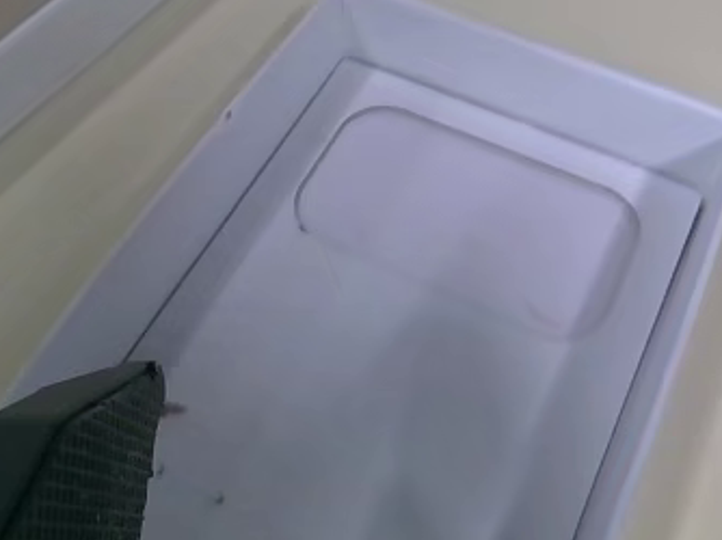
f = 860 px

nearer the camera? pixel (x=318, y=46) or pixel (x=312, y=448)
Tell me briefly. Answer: Should be pixel (x=312, y=448).
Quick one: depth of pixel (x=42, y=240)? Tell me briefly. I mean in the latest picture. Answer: Roughly 7.8 inches.
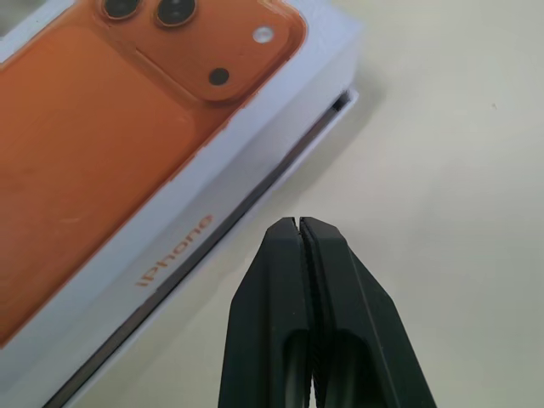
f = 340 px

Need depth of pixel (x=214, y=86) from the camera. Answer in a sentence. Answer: That's 4.1 inches.
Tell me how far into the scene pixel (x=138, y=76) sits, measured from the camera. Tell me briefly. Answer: Estimated at 4.2 inches.
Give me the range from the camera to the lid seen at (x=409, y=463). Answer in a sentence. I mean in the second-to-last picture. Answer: I'd estimate 6.6 inches.
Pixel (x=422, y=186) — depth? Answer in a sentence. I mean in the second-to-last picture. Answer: It's 8.2 inches away.
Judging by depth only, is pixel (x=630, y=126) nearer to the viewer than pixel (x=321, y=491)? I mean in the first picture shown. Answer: No
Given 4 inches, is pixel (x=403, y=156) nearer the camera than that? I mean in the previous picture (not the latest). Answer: No
